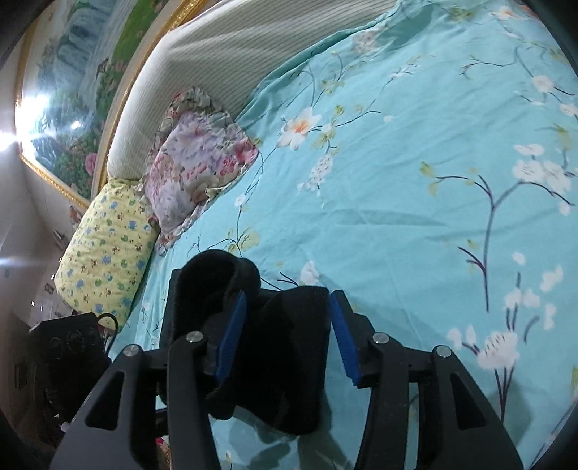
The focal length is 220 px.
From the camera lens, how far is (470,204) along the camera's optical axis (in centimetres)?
10.8

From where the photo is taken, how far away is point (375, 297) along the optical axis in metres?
0.138

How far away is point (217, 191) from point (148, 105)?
0.334 metres

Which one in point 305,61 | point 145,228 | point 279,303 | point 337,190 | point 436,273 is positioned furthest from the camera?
point 145,228

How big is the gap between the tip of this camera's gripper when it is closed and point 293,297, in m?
0.029

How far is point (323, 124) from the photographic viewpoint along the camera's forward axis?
31.5cm

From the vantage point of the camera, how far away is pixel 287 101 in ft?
1.331

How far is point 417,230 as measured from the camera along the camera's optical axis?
5.34 inches

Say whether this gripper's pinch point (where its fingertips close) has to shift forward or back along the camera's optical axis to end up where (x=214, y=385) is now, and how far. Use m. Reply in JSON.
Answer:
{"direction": "back", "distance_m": 0.065}

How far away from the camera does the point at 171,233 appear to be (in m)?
0.584

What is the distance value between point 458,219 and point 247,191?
342 mm

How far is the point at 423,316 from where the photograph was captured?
10.5 cm

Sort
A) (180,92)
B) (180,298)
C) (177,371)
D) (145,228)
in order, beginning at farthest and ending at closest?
(145,228)
(180,92)
(180,298)
(177,371)

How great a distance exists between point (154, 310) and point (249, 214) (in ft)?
1.263

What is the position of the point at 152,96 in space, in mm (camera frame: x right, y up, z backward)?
(-349, 369, -411)

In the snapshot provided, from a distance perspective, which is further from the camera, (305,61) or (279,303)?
(305,61)

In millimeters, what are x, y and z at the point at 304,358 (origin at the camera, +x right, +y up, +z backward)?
(12, -83, -136)

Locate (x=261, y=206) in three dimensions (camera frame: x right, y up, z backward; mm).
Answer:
(-39, 49, -337)

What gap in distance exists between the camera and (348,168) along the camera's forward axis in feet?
0.745

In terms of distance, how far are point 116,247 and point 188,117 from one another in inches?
18.66

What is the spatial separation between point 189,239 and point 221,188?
151 millimetres

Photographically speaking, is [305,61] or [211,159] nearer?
[305,61]

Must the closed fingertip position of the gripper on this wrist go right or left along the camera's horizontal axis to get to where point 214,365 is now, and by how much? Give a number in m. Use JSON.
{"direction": "left", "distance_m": 0.027}

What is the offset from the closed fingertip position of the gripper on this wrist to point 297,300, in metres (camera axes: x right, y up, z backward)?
(0.006, -0.008, -0.026)

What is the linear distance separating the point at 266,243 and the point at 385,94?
0.253 meters

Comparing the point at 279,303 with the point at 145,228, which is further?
the point at 145,228

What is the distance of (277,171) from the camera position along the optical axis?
35.4 centimetres
